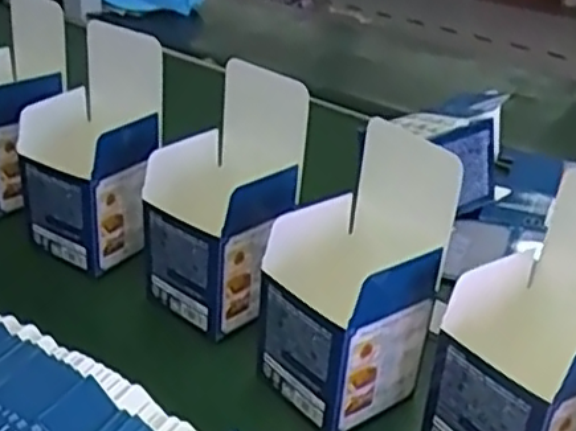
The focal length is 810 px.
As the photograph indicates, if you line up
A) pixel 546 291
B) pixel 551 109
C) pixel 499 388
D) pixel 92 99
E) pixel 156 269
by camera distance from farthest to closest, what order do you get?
1. pixel 551 109
2. pixel 92 99
3. pixel 156 269
4. pixel 546 291
5. pixel 499 388

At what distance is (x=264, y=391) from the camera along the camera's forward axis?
58.2cm

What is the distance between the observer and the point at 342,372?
50.4 cm

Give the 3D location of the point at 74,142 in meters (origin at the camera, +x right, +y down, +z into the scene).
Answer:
(-0.186, -0.064, 0.702)

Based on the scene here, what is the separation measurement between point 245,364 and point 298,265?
9.4cm

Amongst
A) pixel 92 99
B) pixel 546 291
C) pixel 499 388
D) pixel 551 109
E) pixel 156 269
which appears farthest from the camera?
pixel 551 109

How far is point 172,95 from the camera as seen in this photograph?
0.659 meters

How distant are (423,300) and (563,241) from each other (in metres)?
0.093

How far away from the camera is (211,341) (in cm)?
61.2

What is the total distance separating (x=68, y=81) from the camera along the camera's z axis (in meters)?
0.704

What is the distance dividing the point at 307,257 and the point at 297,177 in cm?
6.6

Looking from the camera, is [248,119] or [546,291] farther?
[248,119]

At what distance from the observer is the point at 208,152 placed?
633 mm

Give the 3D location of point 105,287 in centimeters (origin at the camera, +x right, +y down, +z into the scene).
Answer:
(-15.2, 6.0, 66.8)

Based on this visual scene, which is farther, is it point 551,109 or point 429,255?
point 551,109

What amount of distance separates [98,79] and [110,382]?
35.0cm

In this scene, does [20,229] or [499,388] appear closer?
[499,388]

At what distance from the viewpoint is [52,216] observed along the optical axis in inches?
26.16

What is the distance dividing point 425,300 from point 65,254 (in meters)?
0.318

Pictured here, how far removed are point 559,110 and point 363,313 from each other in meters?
0.667

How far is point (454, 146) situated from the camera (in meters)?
0.721

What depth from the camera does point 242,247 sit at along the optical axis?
0.587 meters

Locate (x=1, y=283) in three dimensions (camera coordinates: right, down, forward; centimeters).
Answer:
(-24.8, 5.9, 69.4)
